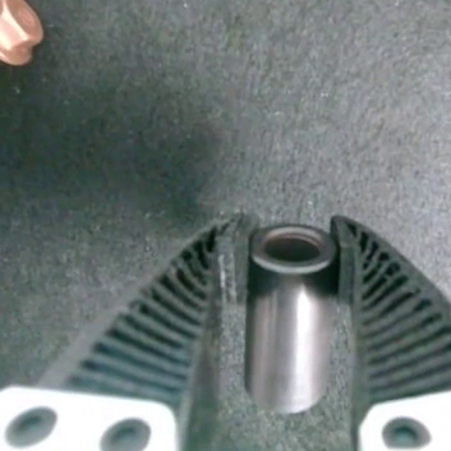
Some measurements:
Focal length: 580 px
The true width of the sleeve located at column 289, row 323 is 1.8 cm.
The range from the camera to the sleeve located at column 289, row 323 is 11.8 cm.
A ruler laid along the sleeve located at column 289, row 323 would read about 4.0 cm.
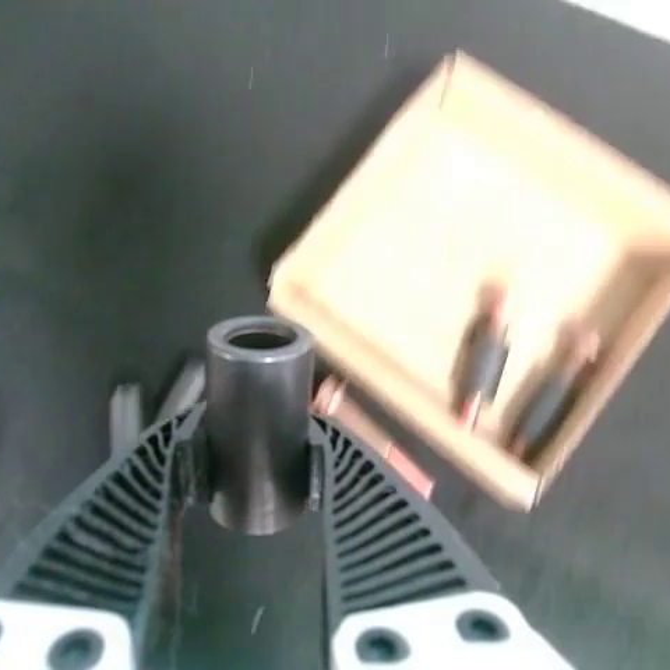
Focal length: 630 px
The true width of the upright dark cylindrical sleeve located at column 257, row 369 is 2.1 cm.
The range from the camera to the upright dark cylindrical sleeve located at column 257, row 369 is 11.4 cm.
A ruler laid along the upright dark cylindrical sleeve located at column 257, row 369 would read about 4.5 cm.
